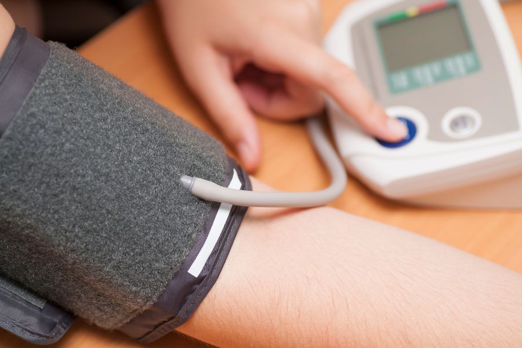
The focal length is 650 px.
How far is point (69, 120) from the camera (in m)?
0.295
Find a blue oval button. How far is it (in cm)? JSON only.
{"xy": [406, 138], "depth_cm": 41.2}
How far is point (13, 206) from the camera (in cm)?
28.8
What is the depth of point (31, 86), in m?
0.291
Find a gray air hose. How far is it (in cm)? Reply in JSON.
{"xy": [281, 197], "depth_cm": 33.7}
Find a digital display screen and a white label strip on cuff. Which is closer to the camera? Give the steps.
Digital display screen: at (423, 38), depth ≈ 43.7 cm
White label strip on cuff: at (214, 231), depth ≈ 32.6 cm
Comparison: 32.6 < 43.7
Answer: white label strip on cuff
